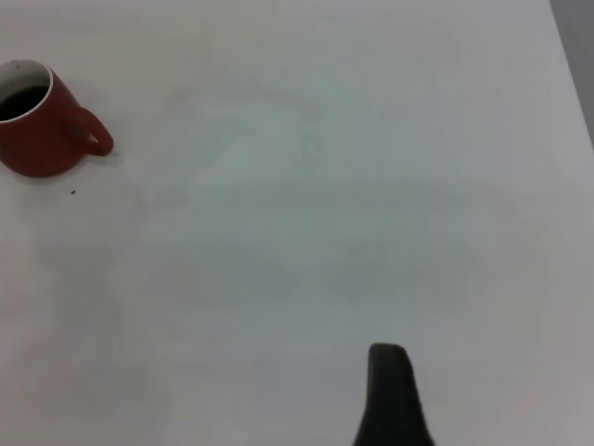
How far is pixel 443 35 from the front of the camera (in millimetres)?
671

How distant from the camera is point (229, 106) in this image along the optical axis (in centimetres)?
62.3

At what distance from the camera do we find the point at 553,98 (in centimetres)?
62.1

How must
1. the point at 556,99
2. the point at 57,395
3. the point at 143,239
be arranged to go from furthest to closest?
1. the point at 556,99
2. the point at 143,239
3. the point at 57,395

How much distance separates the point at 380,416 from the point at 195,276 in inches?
17.36

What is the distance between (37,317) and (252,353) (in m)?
0.195

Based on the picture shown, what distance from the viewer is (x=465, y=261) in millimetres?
526

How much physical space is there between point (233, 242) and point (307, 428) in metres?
0.184

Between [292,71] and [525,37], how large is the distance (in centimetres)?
27.7

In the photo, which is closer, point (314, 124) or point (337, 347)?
point (337, 347)

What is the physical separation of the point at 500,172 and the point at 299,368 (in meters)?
0.286

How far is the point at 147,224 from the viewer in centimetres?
55.1

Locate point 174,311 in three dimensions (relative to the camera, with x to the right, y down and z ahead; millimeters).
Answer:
(-106, 75, 506)

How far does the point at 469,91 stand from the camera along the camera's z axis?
2.058ft

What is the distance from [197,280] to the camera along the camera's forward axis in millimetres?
521

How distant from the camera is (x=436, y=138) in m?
0.597

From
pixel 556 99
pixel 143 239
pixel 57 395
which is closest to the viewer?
pixel 57 395

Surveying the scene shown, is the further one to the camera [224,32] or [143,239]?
[224,32]

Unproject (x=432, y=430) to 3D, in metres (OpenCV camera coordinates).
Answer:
(0.111, 0.162, 0.453)

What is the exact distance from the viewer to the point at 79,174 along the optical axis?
1.907 ft

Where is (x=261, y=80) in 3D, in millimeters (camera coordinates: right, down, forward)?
(-35, -167, 641)

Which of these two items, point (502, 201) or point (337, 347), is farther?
point (502, 201)

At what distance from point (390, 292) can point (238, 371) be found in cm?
15.2
